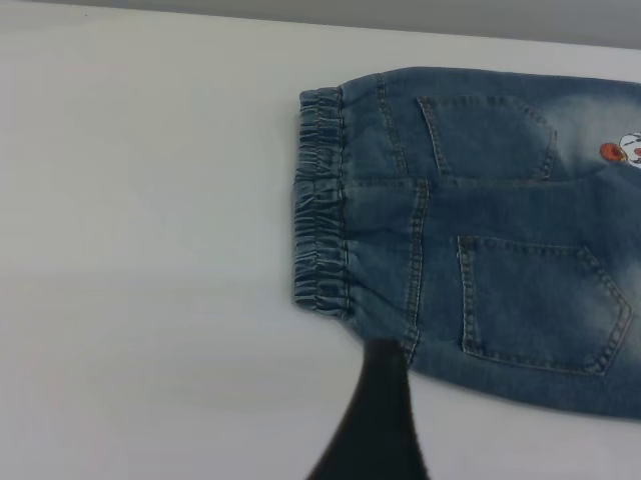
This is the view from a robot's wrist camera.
Checking: how far is the waistband at (321,231) from my camera right now, in centimetres?
52.0 centimeters
What's the z-distance of the spot at pixel (552,407) from the camera, in centimetres?
45.8 centimeters
how far the waistband at (321,231) from the spot at pixel (196,58)
(Unit: centimetres)
26.2 centimeters
distance from camera to the spot at pixel (196,58), in centimetres?
64.9 centimeters
